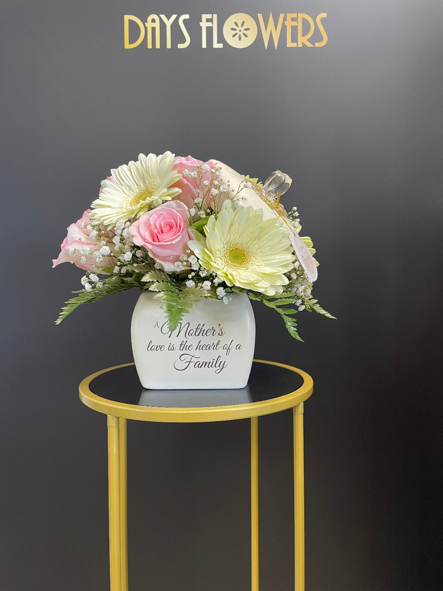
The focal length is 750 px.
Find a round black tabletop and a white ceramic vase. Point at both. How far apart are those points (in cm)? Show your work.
Round black tabletop: pixel (196, 402), depth: about 79.0 cm
White ceramic vase: pixel (194, 344), depth: about 83.1 cm
Offset across the image: about 5.9 cm
Depth offset = 83.1 - 79.0 = 4.1 cm
Total distance = sqrt(offset across the image^2 + depth offset^2) = sqrt(5.9^2 + 4.1^2) = 7.2 cm
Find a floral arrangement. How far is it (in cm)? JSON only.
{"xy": [189, 239], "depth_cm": 79.6}
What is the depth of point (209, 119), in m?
1.174
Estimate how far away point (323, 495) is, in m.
1.184
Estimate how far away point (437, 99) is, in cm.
115.6
